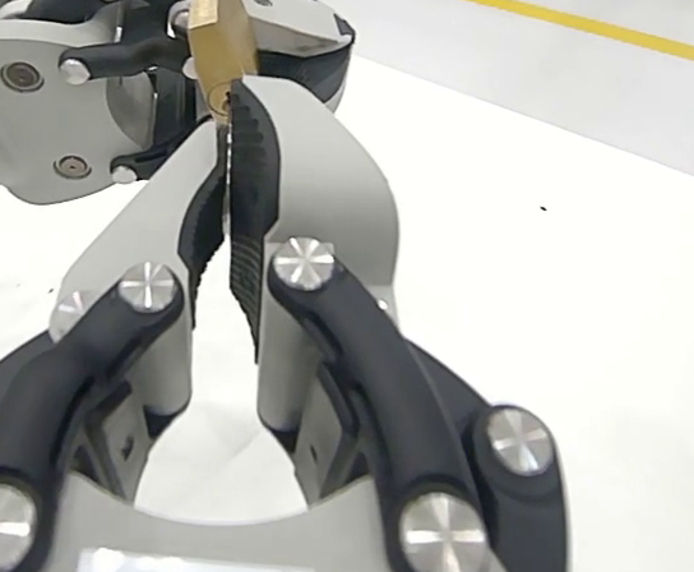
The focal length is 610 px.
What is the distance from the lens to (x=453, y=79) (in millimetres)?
1862

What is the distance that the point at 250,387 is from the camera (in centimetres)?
35.3

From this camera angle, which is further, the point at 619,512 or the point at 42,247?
the point at 42,247

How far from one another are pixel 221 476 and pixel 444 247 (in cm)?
19.6

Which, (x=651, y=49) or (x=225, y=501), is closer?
(x=225, y=501)

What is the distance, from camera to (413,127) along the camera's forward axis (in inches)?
19.29

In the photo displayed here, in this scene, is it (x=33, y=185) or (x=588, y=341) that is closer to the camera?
(x=33, y=185)

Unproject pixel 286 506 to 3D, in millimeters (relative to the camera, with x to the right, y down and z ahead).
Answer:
(-27, 99, 317)

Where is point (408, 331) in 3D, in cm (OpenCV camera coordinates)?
(3.6, 2.1, 37.9)

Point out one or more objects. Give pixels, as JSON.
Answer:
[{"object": "brass padlock", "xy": [220, 37]}]

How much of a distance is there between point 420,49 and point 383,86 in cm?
157.8

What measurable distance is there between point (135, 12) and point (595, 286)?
0.320 m

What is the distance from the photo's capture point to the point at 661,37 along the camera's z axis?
199.3 cm

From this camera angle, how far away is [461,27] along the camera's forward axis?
6.750ft

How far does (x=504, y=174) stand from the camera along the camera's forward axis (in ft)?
1.517

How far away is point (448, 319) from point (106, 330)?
0.314 m

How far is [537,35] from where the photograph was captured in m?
2.021

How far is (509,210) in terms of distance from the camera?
1.448ft
